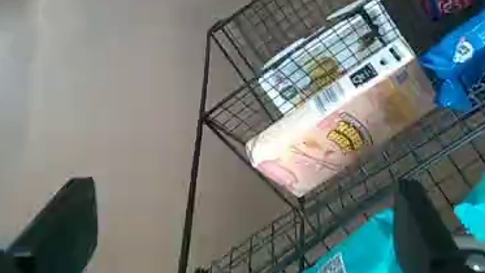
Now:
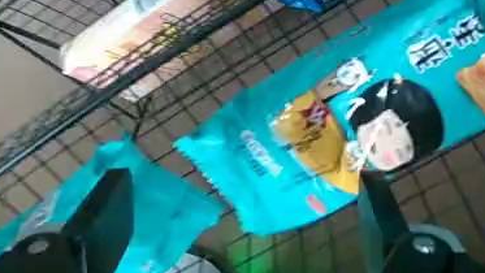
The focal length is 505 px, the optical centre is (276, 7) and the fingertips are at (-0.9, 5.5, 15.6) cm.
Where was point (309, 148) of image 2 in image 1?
out of view
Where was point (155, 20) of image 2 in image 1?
[334, 118]
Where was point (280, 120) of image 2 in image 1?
out of view
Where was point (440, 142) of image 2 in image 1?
out of view
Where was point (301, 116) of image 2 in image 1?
out of view
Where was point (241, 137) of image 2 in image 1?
out of view
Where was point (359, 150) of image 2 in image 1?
out of view
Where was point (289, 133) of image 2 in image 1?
out of view
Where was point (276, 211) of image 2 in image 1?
out of view
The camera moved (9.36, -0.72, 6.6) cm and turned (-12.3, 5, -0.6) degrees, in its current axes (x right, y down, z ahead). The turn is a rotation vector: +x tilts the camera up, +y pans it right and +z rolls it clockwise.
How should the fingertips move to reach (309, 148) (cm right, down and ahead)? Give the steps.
Same point in image 1: out of view, so can't triangulate
Depth ~ 16.2 cm
Right of the camera = (x - centre x) * depth / focal length = (309 - 276) * 16.2 / 505 = 1.1 cm
Down from the camera = (y - centre y) * depth / focal length = (148 - 7) * 16.2 / 505 = 4.5 cm
From the fingertips = (right, down, depth) - fingertips = (1.1, 4.5, 16.2) - (-0.9, 5.5, 15.6) = (2.0, -1.0, 0.6) cm
Between the fingers? maybe
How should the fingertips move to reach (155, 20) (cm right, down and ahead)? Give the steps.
Same point in image 1: (334, 118)
Lens distortion: small
Corrected for the turn = (334, 118) rotated by (12.3, -5, 0.6) degrees = (288, 8)
Parallax in x = 288 - 155 = 133 px
Pixels from centre = 288 - 276 = 12 px
Depth = (focal length * move right - pixels from centre * move ahead) / parallax = (505 * 9.36 - 12 * 6.6) / 133 = (4726.8 - 79.2) / 133 = 4647.6 / 133 = 34.9 cm
Right of the camera = (x - centre x) * depth / focal length = (155 - 276) * 34.9 / 505 = -8.4 cm
Down from the camera = (y - centre y) * depth / focal length = (20 - 7) * 34.9 / 505 = 0.9 cm
From the fingertips = (right, down, depth) - fingertips = (-8.4, 0.9, 34.9) - (-0.9, 5.5, 15.6) = (-7.5, -4.6, 19.3) cm
Between the fingers? no
